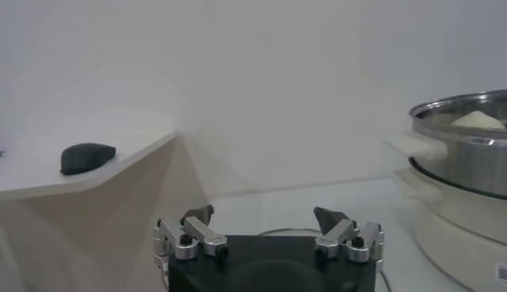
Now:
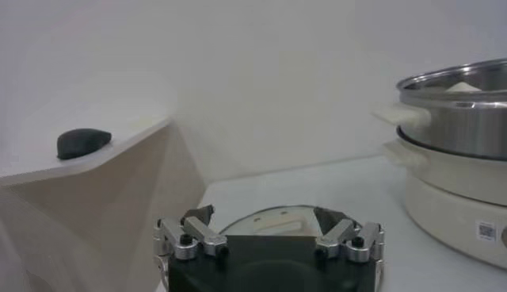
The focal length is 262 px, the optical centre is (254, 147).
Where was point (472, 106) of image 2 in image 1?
[490, 143]
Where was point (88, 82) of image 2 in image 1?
[96, 93]
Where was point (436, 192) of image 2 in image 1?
[449, 227]
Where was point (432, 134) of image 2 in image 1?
[447, 168]
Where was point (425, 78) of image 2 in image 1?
[438, 104]
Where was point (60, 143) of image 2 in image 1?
[64, 158]
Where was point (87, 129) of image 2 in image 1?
[91, 144]
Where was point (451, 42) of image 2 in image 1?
[464, 65]
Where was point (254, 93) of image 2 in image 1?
[262, 109]
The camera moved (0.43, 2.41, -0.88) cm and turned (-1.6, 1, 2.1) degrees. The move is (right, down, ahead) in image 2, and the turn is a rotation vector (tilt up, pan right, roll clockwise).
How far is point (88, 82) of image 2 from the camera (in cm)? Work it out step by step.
Same point in image 1: (96, 93)
Lens distortion: small
Corrected for the turn = (96, 93) rotated by (1.6, -1, -2.1) degrees = (87, 91)
Disparity in y = 91 - 82 = 9 px, too small to triangulate
Depth: about 68.5 cm
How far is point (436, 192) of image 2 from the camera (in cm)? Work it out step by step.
Same point in image 1: (449, 227)
Lens distortion: small
Corrected for the turn = (449, 227) rotated by (1.6, -1, -2.1) degrees = (443, 211)
Disparity in y = 211 - 192 = 19 px
Pixels from centre = 211 - 147 = 64 px
Depth = (focal length * move down - pixels from centre * move ahead) / disparity = (262 * 2.41 - 64 * (-0.88)) / 19 = (631.42 - (-56.32)) / 19 = 687.74 / 19 = 36.2 cm
